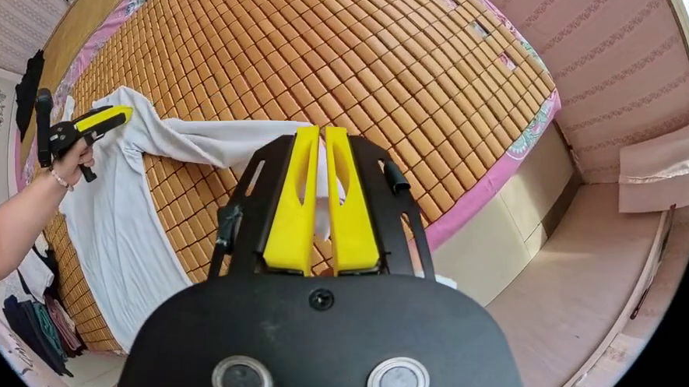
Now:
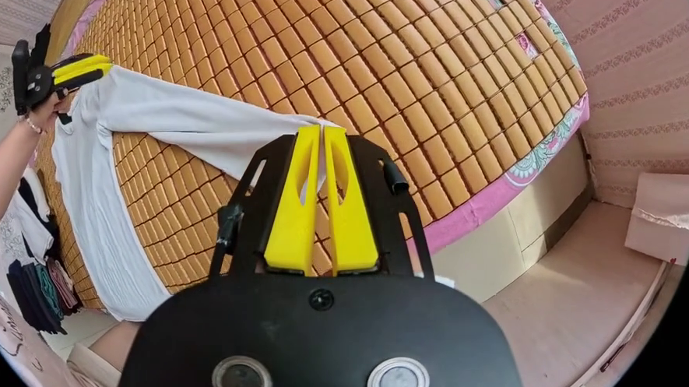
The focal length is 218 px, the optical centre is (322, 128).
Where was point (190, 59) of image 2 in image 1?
[244, 84]
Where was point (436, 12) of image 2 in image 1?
[443, 45]
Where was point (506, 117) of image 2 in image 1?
[500, 113]
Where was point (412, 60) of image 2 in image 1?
[432, 80]
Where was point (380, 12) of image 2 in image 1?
[405, 46]
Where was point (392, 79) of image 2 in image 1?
[421, 94]
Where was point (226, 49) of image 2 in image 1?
[283, 75]
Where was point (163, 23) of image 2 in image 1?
[205, 51]
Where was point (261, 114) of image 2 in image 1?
hidden
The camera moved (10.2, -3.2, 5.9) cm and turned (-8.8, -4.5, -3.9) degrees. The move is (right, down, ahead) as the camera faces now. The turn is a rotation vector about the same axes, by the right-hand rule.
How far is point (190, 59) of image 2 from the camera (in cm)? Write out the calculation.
Same point in image 1: (244, 84)
Lens distortion: too large to triangulate
Depth ≈ 28.4 cm
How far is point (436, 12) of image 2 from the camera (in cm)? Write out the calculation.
Same point in image 1: (443, 45)
Lens distortion: too large to triangulate
Depth ≈ 22.0 cm
